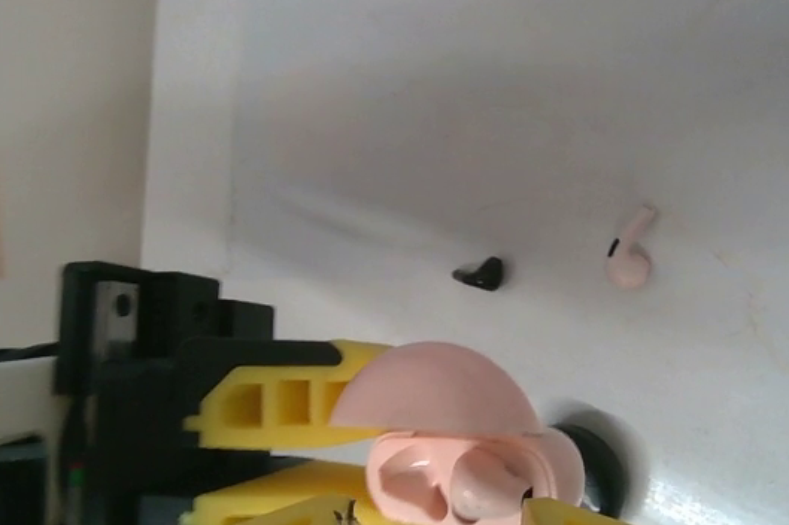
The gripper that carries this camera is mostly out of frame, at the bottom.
Prompt: How distant is the pale pink earbud at (627, 267) from the gripper fingertips?
(A) 9.7 in (B) 22.1 in (C) 6.5 in (D) 14.7 in
Response: C

